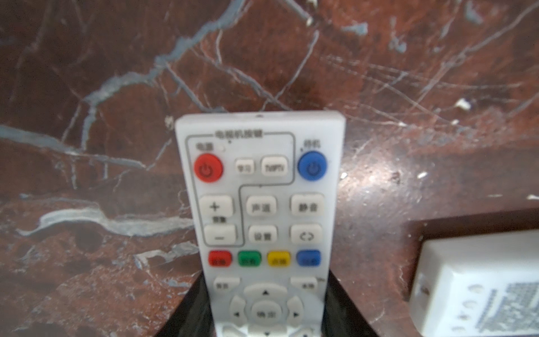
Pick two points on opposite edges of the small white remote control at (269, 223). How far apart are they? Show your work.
True span ≈ 4.7 cm
Edge pixels: (194, 223), (334, 223)
Span in pixels = 334 − 194 = 140 px
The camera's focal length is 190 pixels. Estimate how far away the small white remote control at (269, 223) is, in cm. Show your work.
Depth = focal length × true span ÷ span in pixels = 190 × 4.7 ÷ 140 = 6.4 cm
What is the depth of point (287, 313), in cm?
7.5
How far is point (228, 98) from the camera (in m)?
0.07
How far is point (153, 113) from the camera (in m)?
0.07
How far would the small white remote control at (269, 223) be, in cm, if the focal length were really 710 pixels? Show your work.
Depth = focal length × true span ÷ span in pixels = 710 × 4.7 ÷ 140 = 23.8 cm
